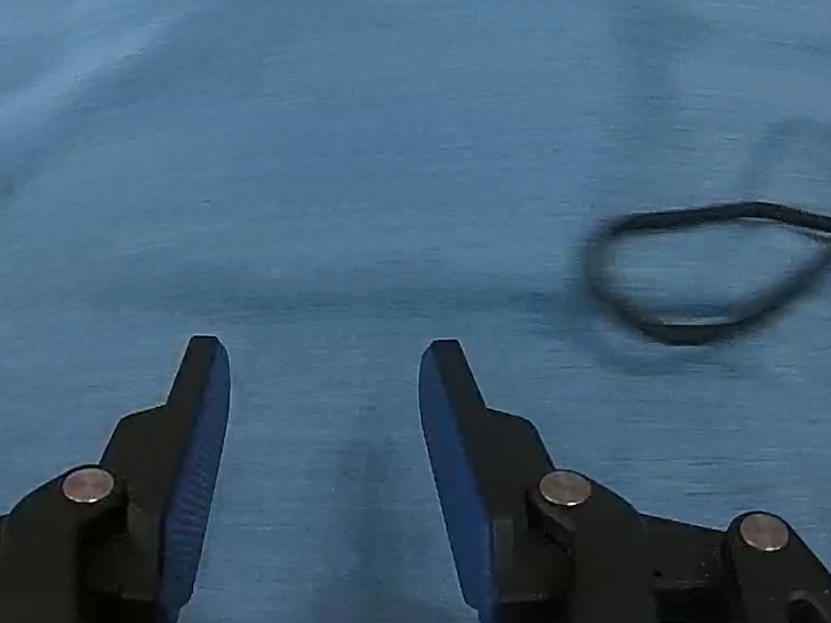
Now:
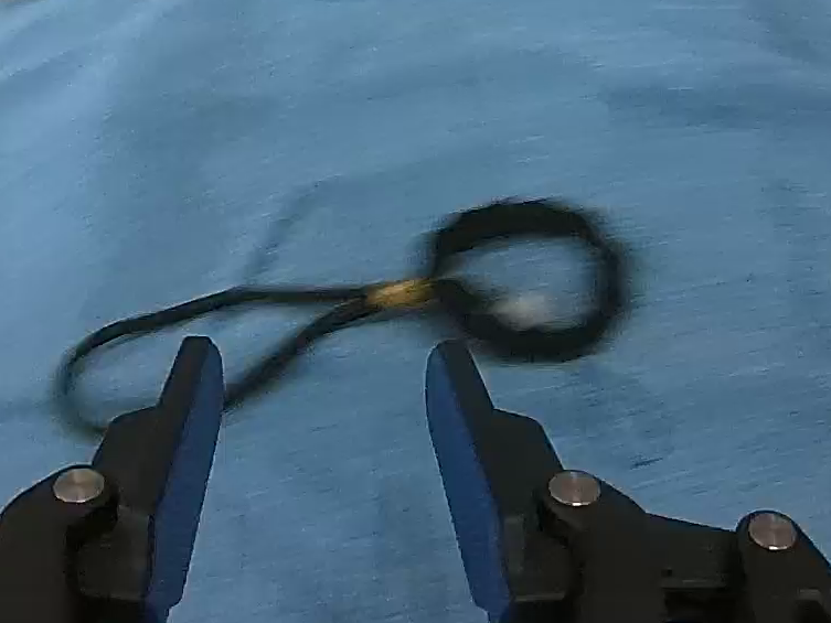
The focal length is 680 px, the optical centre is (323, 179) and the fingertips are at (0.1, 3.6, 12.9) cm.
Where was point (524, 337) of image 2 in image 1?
out of view
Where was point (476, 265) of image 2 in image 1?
out of view
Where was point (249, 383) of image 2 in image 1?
[784, 292]
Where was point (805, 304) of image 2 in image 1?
out of view
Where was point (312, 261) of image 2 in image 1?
[803, 191]
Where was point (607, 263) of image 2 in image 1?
out of view
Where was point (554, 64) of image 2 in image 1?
out of view
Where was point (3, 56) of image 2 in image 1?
out of view
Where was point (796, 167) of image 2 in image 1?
out of view
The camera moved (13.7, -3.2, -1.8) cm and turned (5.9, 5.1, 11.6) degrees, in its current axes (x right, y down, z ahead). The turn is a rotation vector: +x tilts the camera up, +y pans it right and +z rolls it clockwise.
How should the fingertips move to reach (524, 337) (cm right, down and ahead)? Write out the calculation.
Same point in image 1: out of view, so can't triangulate
Depth ≈ 17.0 cm
Right of the camera ≈ 5.3 cm
Down from the camera ≈ 4.2 cm
From the fingertips = (right, down, depth) − fingertips = (5.3, 4.2, 17.0) − (0.1, 3.6, 12.9) = (5.2, 0.6, 4.1) cm
Between the fingers? no
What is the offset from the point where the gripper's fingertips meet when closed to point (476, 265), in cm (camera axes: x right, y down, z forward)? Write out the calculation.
Same point in image 1: out of view, so can't triangulate
Depth ≈ 18.8 cm
Right of the camera = (x − centre x) × depth / focal length = (476 − 323) × 18.8 / 680 = 4.2 cm
Down from the camera = (y − centre y) × depth / focal length = (265 − 179) × 18.8 / 680 = 2.4 cm
From the fingertips = (right, down, depth) − fingertips = (4.2, 2.4, 18.8) − (0.1, 3.6, 12.9) = (4.1, -1.2, 5.9) cm
Between the fingers? no
